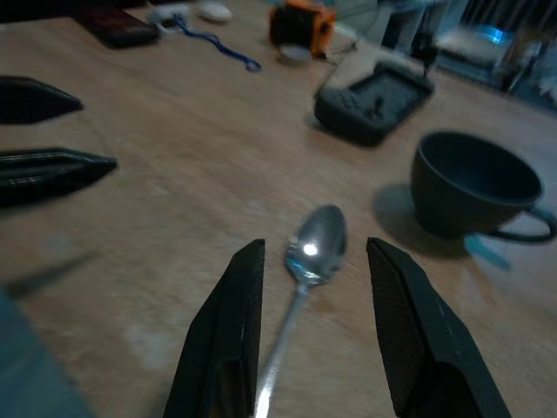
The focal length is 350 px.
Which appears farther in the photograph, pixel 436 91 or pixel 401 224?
pixel 436 91

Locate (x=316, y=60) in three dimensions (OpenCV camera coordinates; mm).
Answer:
(58, -241, 587)

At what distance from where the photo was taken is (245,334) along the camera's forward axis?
0.070 meters

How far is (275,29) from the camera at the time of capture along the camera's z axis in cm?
59.9

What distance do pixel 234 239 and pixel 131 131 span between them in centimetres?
16.9

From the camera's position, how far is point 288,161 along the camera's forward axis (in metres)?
0.364

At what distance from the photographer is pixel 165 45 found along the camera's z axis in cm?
52.7

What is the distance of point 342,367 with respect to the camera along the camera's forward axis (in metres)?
0.215

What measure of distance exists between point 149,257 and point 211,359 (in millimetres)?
203

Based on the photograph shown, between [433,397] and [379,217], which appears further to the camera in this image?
[379,217]

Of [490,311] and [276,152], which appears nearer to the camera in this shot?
[490,311]

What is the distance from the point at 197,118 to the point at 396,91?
0.309 m

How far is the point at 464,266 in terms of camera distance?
0.299 metres

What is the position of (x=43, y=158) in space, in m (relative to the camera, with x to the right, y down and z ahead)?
(-0.111, -0.023, 0.166)

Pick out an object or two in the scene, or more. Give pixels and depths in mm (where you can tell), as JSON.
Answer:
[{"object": "cup", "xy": [473, 184]}, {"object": "spoon", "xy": [305, 266], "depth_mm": 257}]

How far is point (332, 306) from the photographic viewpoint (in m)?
0.245

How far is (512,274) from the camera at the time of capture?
11.85 inches

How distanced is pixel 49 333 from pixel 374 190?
0.287 m
